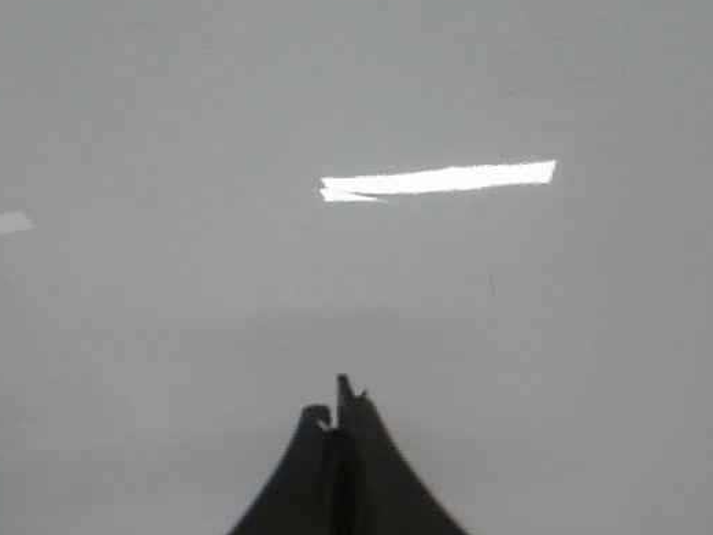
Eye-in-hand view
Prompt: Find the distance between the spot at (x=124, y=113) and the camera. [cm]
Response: roughly 35.5 centimeters

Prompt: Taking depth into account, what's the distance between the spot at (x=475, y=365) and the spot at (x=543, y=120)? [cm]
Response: roughly 13.0 centimeters

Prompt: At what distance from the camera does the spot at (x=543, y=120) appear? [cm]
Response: roughly 34.8 centimeters

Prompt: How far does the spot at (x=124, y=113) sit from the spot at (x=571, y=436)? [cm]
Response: roughly 28.7 centimeters

